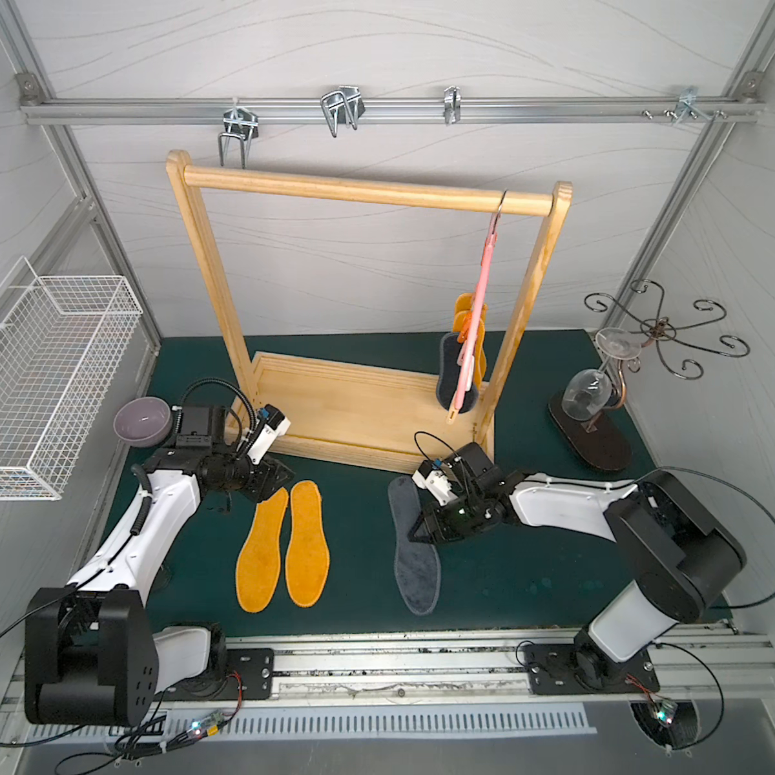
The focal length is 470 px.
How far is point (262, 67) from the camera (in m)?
0.790
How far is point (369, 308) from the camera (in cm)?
121.3
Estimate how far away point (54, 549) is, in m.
0.856
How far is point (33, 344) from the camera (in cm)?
76.4
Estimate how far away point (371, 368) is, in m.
1.129
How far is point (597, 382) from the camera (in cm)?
81.8
